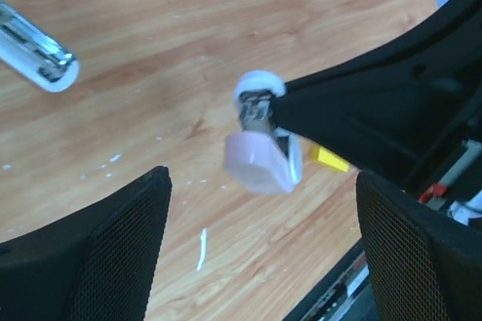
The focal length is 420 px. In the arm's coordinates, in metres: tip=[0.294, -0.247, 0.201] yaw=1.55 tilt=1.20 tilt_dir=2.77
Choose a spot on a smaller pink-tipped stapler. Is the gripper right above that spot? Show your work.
Smaller pink-tipped stapler: at (262, 149)
Going straight down, the gripper lands at: (83, 185)
Gap right in the image: about 0.024 m
Gap up in the image: about 0.013 m
Image right, in the arm's axes = (cos(yaw), sin(yaw)) = (cos(1.55), sin(1.55)) = (0.021, 1.000)
Image up, in the arm's axes = (-sin(yaw), cos(yaw)) = (-1.000, 0.021)
Move = gap right * image right + gap up * image up = 0.024 * (0.021, 1.000) + 0.013 * (-1.000, 0.021) = (-0.012, 0.024) m
Target = tip + move = (0.294, -0.247) + (-0.012, 0.024) = (0.282, -0.223) m
Distance to move = sqrt((-0.012)^2 + 0.024^2) = 0.027 m
Lined up (within 0.02 m)? 0.027 >= 0.02, so no
